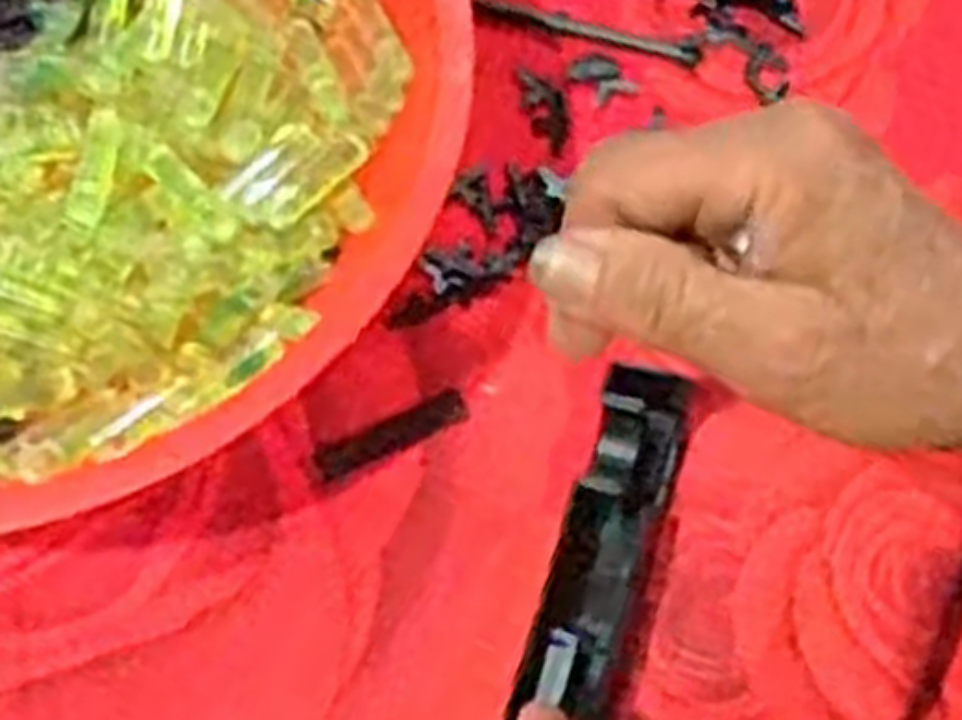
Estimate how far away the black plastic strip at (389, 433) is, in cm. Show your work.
Endpoints: (311, 474), (466, 404)
Real size: about 5.0 cm
Apparent size = sqrt((466 - 311)^2 + (474 - 404)^2) = 170 px
Focal length: about 1480 px
Depth = focal length * real size / apparent size = 1480 * 5.0 / 170 = 43.5 cm
